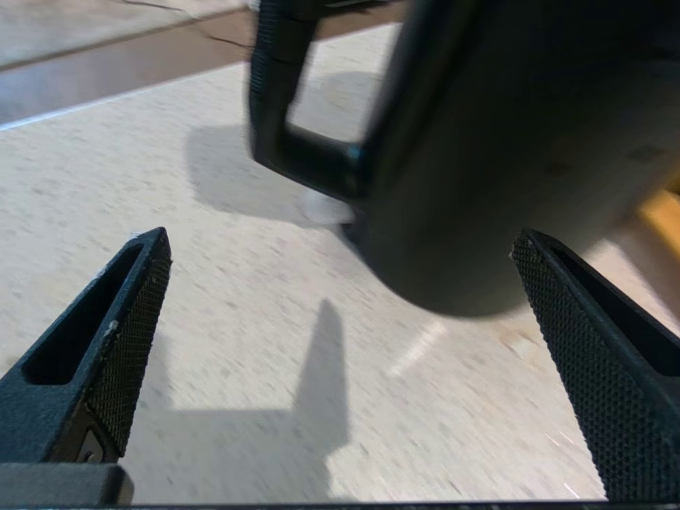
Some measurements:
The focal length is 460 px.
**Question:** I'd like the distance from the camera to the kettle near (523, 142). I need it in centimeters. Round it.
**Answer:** roughly 15cm

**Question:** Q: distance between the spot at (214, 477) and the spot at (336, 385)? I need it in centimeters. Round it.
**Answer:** roughly 7cm

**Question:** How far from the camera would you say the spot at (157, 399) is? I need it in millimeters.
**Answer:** roughly 214mm

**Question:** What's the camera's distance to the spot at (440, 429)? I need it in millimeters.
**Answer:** roughly 230mm

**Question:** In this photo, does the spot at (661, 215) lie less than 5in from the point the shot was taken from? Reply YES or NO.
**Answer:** NO

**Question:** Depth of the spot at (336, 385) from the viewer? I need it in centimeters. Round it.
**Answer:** roughly 23cm

